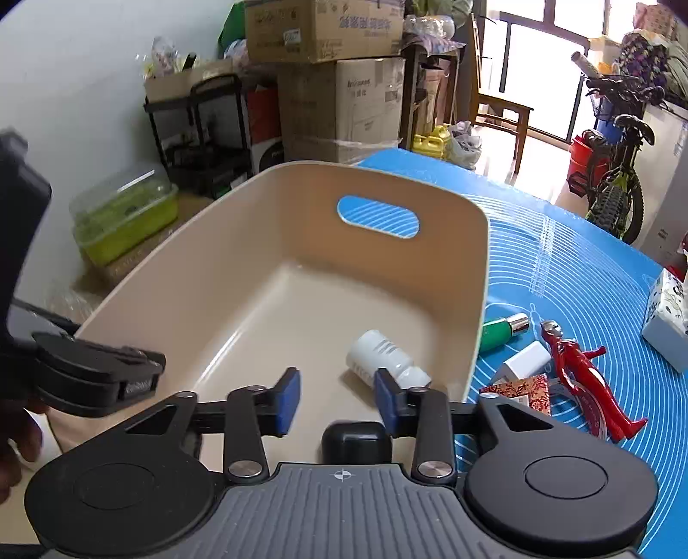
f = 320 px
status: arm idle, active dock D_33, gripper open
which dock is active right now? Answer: The active dock is D_33.
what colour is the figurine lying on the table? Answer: The figurine is mostly red.
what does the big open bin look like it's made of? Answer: It looks like it's made of smooth moulded plastic.
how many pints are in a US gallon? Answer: There are 8 pints in a US gallon.
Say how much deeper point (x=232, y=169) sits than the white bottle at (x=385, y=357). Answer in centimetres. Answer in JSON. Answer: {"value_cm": 74.5}
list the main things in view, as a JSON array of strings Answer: ["beige bin", "white bottle", "black object", "red figurine", "green cylinder with metal end", "cardboard boxes", "wooden chair", "bicycle", "black gripper"]
